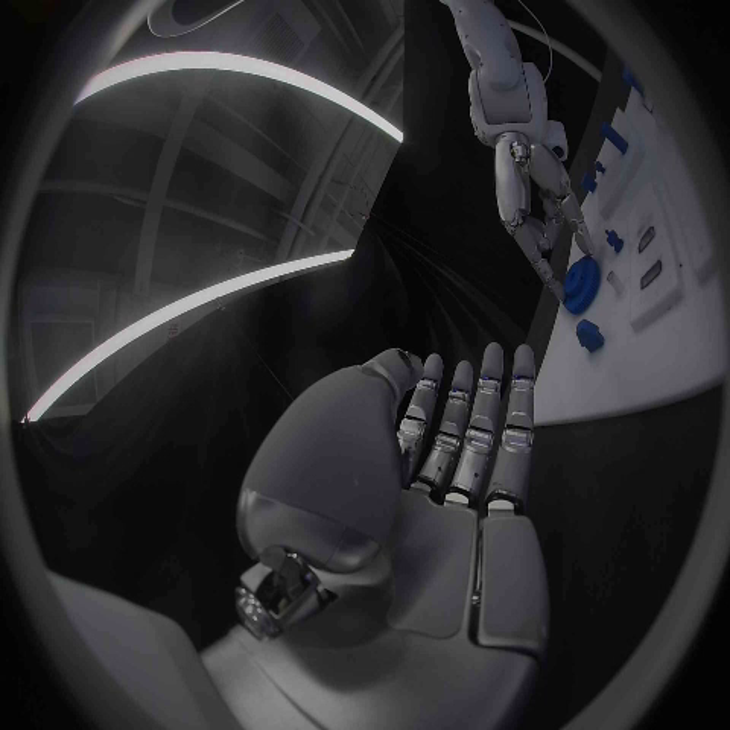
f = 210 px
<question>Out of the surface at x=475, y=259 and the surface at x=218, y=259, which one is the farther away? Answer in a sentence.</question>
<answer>Of the surface at x=475, y=259 and the surface at x=218, y=259, the camera is farther from the surface at x=218, y=259.</answer>
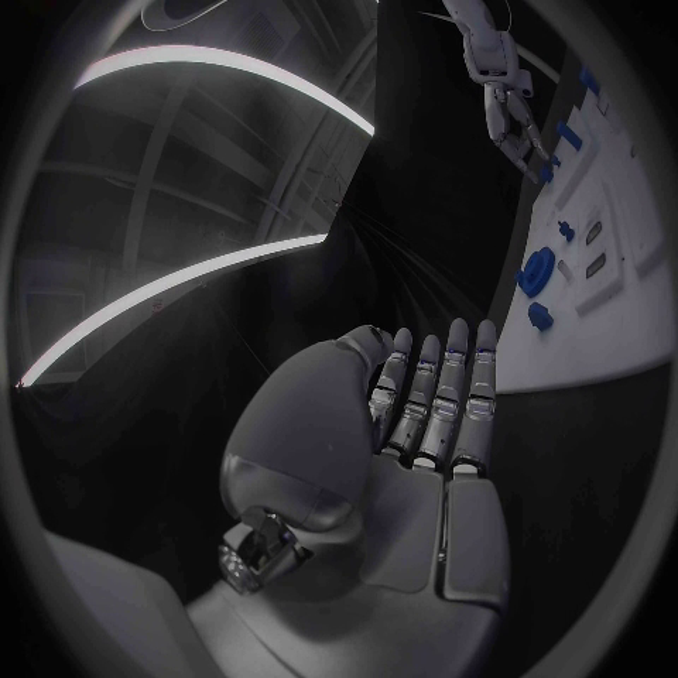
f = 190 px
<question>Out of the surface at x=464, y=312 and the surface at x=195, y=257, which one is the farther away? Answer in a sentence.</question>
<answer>Of the surface at x=464, y=312 and the surface at x=195, y=257, the camera is farther from the surface at x=195, y=257.</answer>
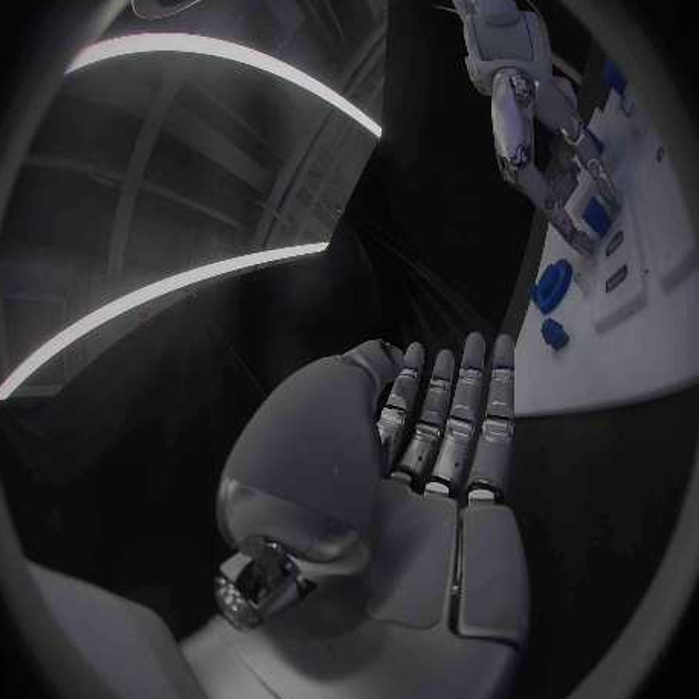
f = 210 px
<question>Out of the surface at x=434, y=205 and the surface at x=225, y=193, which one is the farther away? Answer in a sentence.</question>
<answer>Of the surface at x=434, y=205 and the surface at x=225, y=193, the camera is farther from the surface at x=225, y=193.</answer>
